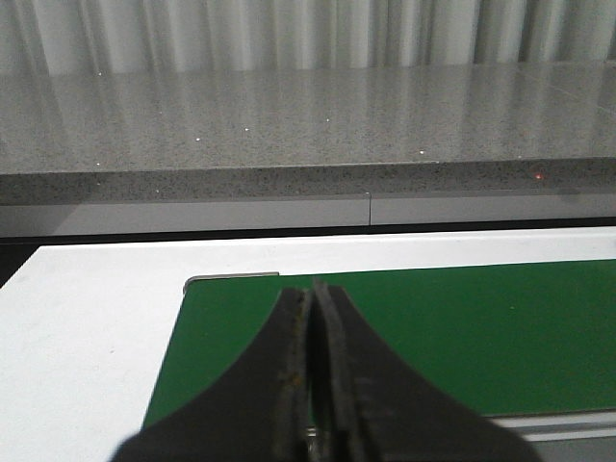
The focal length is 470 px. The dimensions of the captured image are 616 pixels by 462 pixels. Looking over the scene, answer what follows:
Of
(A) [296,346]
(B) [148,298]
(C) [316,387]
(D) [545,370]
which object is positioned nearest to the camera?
(A) [296,346]

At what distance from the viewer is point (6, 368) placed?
40.8 cm

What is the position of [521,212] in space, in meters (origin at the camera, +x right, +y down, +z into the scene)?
(0.265, 0.001, 0.596)

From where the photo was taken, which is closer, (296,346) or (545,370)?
(296,346)

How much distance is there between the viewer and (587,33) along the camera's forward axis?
1028 millimetres

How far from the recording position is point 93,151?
0.616 m

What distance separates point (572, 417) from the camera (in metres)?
0.272

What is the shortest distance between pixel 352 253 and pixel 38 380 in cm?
33.3

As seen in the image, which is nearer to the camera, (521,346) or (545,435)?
(545,435)

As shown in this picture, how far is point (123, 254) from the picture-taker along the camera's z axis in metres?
0.570

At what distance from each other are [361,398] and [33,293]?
535mm

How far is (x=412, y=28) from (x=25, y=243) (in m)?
0.808

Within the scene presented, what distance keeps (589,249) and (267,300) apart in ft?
1.298

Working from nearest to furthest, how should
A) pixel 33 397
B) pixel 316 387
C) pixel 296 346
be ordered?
pixel 296 346 → pixel 316 387 → pixel 33 397

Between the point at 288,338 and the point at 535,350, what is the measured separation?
28.6 cm

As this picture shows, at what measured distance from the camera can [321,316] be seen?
0.095 metres

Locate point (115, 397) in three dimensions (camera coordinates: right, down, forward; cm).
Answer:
(-15.3, 14.6, 37.8)

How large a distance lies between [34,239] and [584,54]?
1113 millimetres

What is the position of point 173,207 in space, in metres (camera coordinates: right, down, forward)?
(-0.165, -0.005, 0.582)

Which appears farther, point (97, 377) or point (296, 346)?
point (97, 377)

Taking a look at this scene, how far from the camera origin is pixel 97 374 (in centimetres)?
39.9

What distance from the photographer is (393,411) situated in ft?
0.202

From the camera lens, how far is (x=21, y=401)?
375mm
